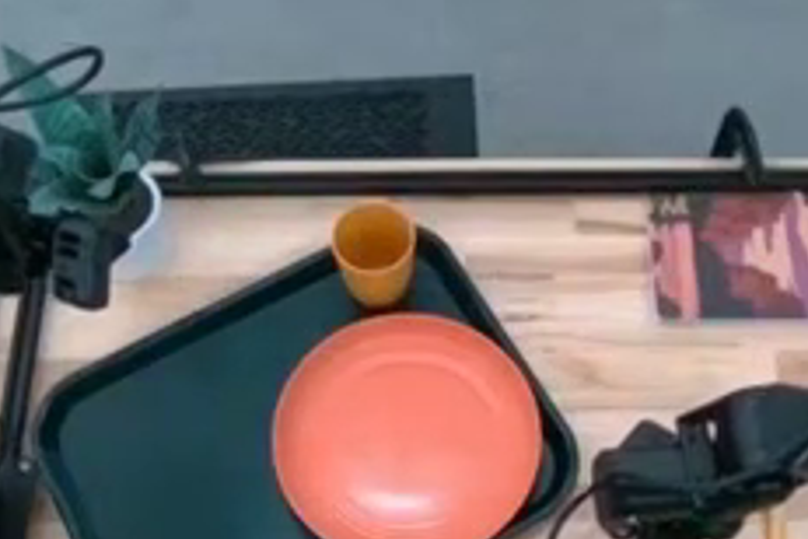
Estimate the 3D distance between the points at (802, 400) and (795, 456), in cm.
3.9
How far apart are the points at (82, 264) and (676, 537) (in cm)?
52.1
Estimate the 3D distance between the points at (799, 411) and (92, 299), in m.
0.477
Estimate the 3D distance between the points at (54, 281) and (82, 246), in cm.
3.8
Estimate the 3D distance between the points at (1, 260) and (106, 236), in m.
0.077
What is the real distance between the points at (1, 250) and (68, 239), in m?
0.050
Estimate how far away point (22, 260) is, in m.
0.751
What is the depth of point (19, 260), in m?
0.748
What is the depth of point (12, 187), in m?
0.734
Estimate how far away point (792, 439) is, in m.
0.753
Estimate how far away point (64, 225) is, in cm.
72.7
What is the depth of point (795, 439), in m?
0.752
